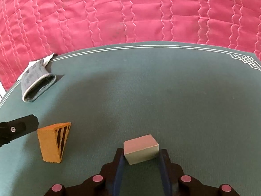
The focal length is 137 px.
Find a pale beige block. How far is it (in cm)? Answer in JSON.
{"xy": [142, 150], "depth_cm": 11.4}
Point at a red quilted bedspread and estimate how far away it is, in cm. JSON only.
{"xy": [140, 11], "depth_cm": 27.1}
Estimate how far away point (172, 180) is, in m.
0.077
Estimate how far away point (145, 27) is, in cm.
30.2
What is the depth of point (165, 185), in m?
0.082
